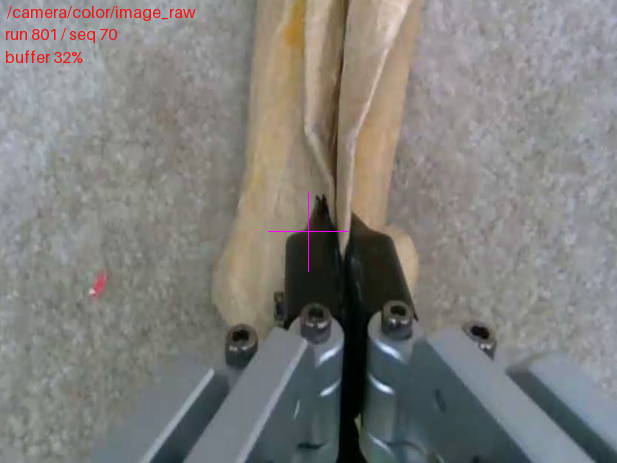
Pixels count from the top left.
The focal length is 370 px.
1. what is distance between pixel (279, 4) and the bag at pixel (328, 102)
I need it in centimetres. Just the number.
3.7
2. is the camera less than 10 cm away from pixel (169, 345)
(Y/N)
N
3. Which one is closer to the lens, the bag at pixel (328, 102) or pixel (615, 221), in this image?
bag at pixel (328, 102)
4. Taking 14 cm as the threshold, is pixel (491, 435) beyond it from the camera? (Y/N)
N
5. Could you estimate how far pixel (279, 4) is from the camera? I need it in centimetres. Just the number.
14.2
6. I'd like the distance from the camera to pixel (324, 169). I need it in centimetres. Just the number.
13.3
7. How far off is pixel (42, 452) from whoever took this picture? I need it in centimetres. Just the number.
12.8
